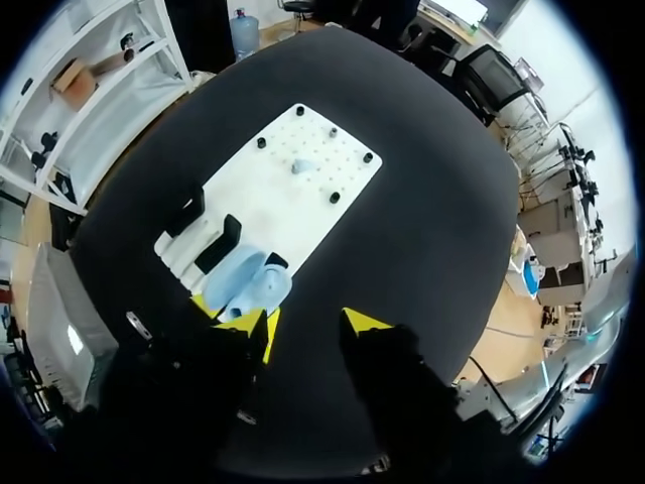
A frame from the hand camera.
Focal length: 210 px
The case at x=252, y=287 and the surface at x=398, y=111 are 14.7 in apart.
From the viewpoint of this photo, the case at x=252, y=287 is 4.9 in away.
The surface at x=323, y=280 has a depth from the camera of 9.5 in.
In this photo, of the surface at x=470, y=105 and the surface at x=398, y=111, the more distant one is the surface at x=470, y=105.
